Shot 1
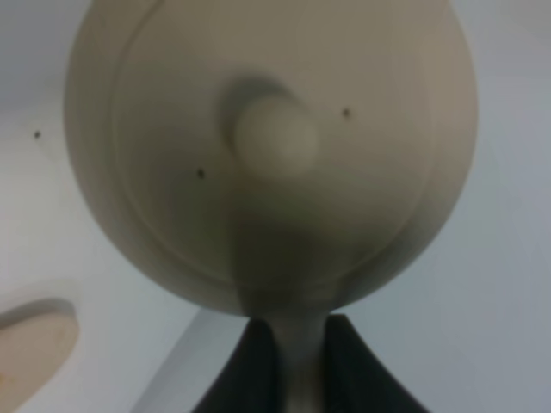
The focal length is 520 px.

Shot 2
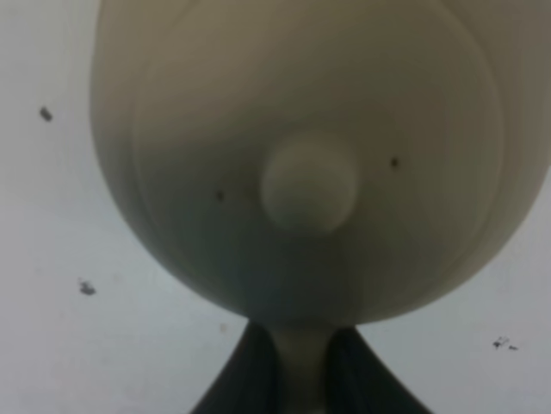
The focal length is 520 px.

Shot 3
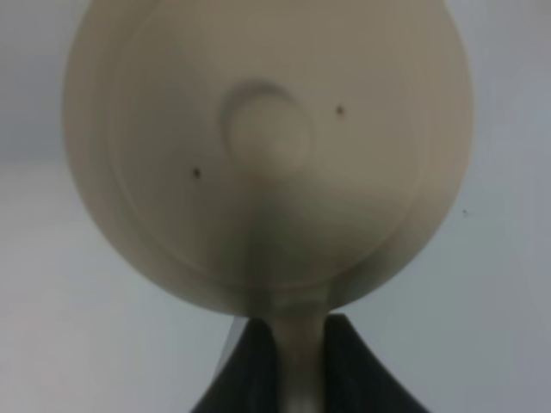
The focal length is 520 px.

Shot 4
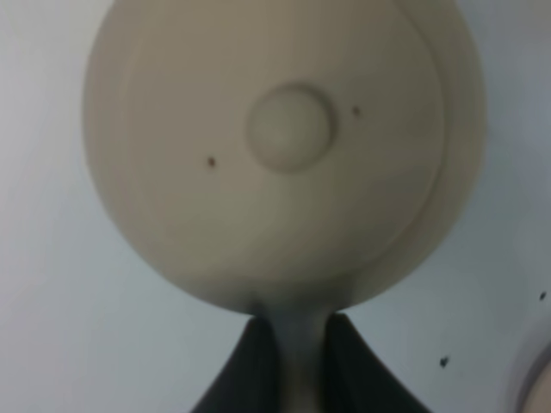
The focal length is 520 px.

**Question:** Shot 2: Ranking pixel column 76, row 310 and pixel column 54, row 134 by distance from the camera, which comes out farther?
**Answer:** pixel column 76, row 310

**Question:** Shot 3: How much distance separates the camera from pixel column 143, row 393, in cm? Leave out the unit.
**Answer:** 30.8

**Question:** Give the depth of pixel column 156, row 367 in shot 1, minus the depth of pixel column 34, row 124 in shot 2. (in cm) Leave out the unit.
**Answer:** 42.0

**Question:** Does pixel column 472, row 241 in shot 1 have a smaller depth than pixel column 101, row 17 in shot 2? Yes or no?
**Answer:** no

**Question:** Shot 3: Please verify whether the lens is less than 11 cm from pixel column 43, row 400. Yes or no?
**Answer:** no

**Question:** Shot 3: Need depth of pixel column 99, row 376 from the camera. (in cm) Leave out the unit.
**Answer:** 29.5

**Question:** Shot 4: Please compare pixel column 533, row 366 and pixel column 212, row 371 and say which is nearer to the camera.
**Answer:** pixel column 212, row 371

